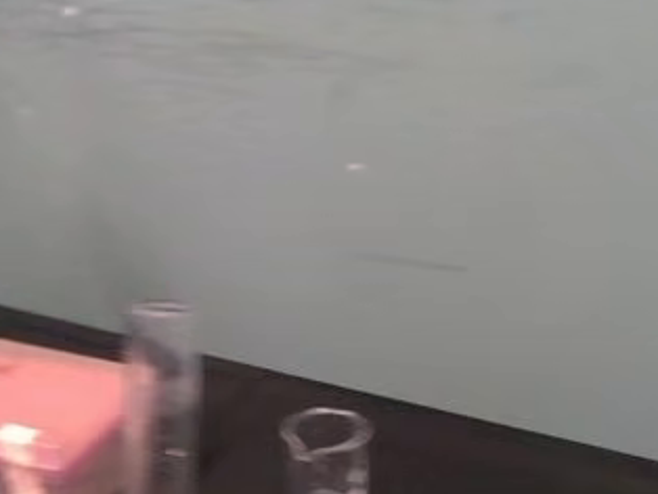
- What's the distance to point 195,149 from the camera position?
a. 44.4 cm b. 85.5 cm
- b
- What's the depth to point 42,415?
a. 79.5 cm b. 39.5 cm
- b
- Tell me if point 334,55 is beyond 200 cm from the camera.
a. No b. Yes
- a
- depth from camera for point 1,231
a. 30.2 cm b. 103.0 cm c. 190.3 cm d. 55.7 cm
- b
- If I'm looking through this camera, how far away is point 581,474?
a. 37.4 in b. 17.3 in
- b
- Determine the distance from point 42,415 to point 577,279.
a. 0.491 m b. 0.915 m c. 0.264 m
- a
